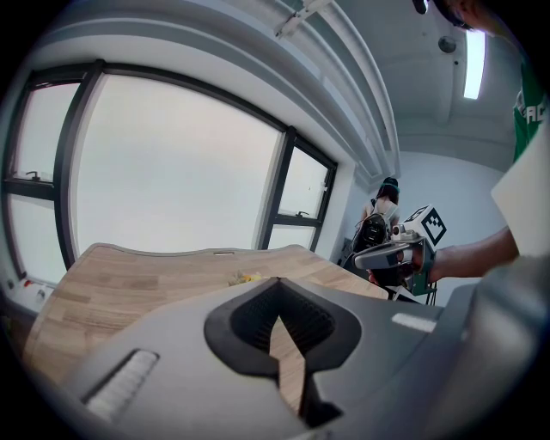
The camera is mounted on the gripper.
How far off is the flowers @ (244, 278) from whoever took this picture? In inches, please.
The depth is 17 in.
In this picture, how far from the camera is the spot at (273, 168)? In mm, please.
Roughly 1175 mm from the viewpoint.
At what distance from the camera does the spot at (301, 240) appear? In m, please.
Maybe 1.73 m.
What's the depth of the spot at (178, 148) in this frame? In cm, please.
I'd estimate 71 cm.
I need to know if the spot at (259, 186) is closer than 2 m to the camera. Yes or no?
Yes
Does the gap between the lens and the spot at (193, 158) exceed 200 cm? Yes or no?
No
